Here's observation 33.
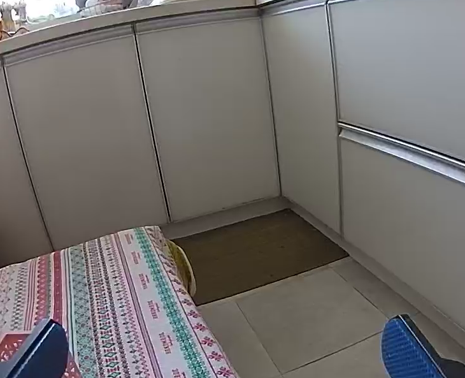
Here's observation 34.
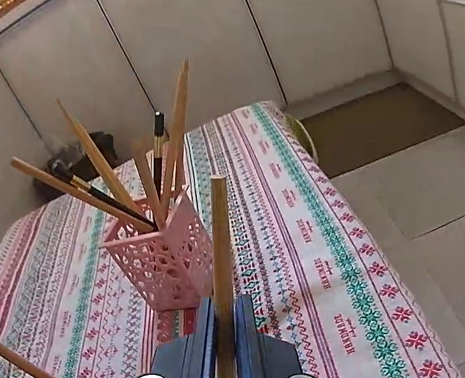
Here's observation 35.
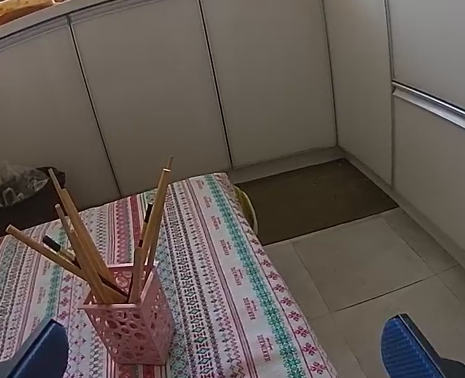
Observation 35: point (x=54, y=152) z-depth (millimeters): 1234
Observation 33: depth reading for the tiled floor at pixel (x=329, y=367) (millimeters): 748
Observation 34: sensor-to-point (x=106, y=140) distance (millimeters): 1123
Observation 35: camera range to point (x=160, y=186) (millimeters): 417
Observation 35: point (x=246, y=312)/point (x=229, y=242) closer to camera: point (x=246, y=312)
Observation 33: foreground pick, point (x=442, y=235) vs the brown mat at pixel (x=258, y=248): point (x=442, y=235)
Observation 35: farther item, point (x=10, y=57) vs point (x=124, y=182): point (x=124, y=182)
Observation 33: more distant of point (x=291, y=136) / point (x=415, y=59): point (x=291, y=136)
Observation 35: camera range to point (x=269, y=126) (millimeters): 1367
